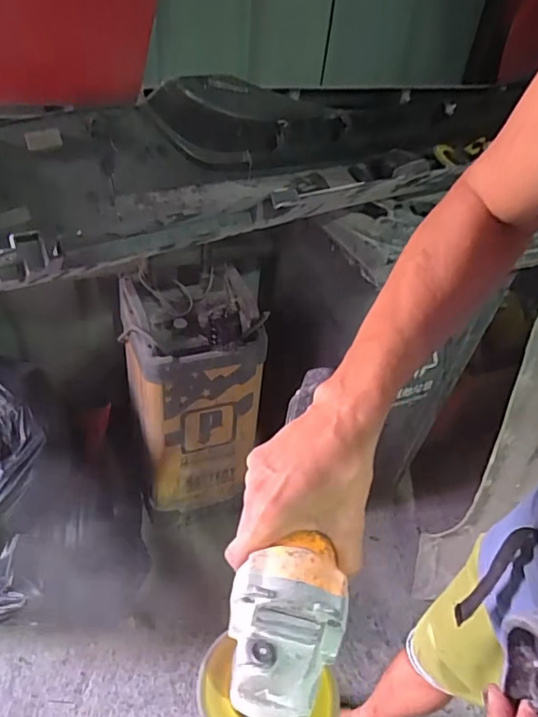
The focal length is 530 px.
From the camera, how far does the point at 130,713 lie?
3.522 feet

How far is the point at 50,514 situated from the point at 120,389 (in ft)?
1.322

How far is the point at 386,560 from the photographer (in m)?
1.501

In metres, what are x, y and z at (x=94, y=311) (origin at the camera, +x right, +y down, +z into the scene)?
(-0.484, -0.123, 1.422)

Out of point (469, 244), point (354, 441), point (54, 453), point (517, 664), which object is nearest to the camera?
point (517, 664)

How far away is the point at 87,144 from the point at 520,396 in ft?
3.283

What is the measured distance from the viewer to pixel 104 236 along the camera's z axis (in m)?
0.704

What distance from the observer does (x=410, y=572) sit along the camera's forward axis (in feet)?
4.812

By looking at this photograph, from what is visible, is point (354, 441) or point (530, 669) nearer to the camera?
point (530, 669)

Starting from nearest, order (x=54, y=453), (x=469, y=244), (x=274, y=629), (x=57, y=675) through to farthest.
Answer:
(x=274, y=629) → (x=469, y=244) → (x=57, y=675) → (x=54, y=453)

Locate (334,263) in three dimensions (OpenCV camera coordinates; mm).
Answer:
(122, -184, 1121)

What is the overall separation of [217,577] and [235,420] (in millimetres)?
458

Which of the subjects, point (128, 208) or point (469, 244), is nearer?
point (469, 244)

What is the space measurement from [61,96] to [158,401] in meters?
0.772

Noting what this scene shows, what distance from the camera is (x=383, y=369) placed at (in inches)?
14.72

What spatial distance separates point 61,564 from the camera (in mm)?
1214

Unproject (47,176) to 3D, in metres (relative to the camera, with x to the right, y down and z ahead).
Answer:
(-0.344, -0.275, 0.809)

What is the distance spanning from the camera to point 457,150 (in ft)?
3.805

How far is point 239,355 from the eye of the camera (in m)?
1.235

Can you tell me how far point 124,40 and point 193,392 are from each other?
0.742 metres

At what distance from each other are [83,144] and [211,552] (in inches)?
43.00

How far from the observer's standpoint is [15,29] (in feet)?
3.522

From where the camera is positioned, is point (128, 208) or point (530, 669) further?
point (128, 208)
